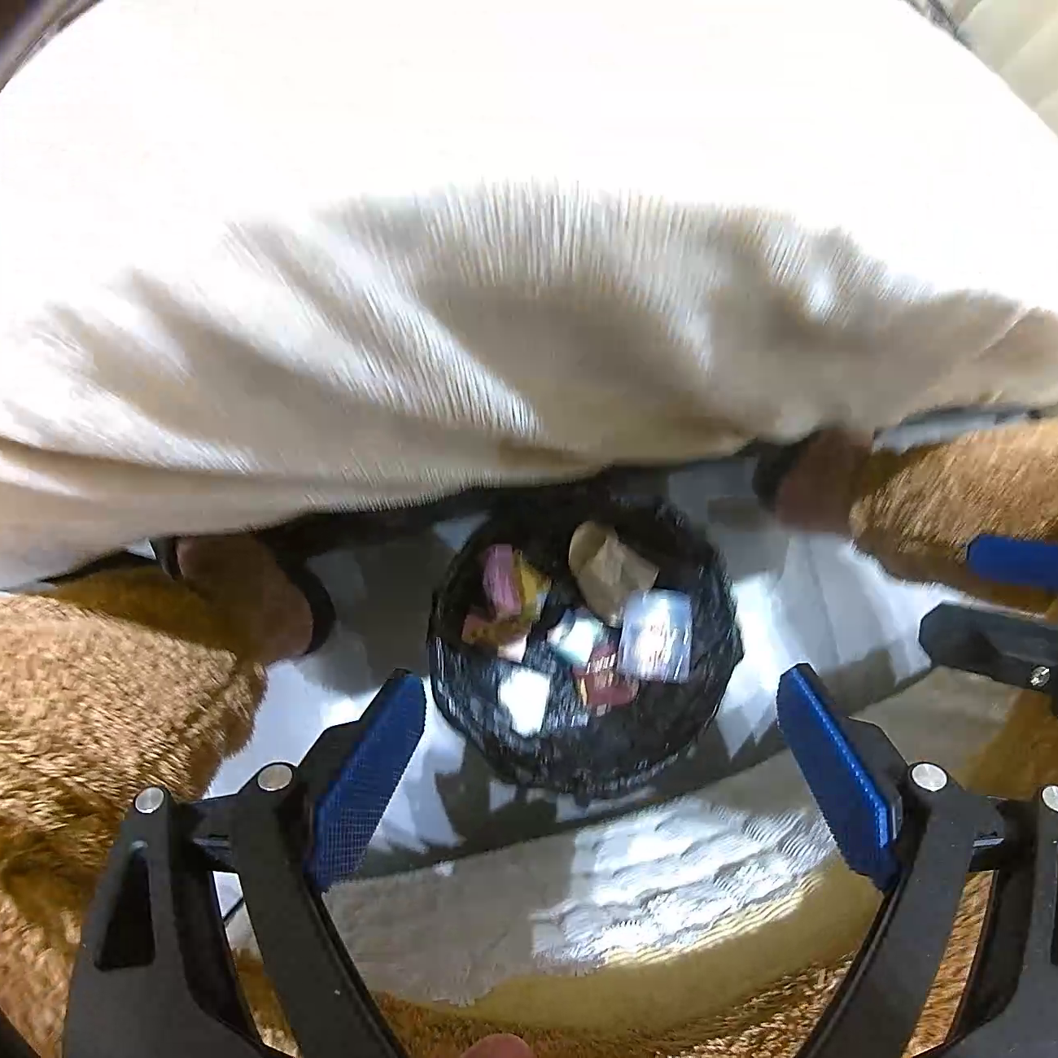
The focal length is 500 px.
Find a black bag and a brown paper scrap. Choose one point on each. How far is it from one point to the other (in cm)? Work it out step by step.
Black bag: pixel (578, 758), depth ≈ 42.8 cm
Brown paper scrap: pixel (606, 562), depth ≈ 46.6 cm
Offset across the image ≈ 17.9 cm
Depth offset = 46.6 − 42.8 = 3.8 cm
Distance = √(offset across the image² + depth offset²) = √(17.9² + 3.8²) = 18.3 cm
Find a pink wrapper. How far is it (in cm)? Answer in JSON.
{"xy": [500, 570], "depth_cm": 44.9}
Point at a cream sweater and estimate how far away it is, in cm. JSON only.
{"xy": [439, 326], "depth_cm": 9.0}
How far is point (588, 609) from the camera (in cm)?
49.4
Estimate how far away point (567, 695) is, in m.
0.481
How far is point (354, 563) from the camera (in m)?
0.460
